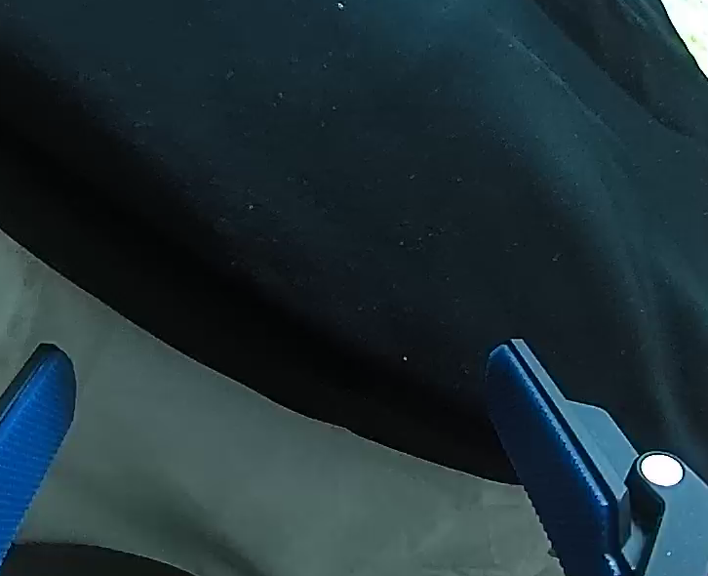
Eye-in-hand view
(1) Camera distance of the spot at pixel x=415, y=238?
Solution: 14cm
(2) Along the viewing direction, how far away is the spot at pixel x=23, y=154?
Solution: 10cm
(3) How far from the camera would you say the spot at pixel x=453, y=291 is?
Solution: 14cm
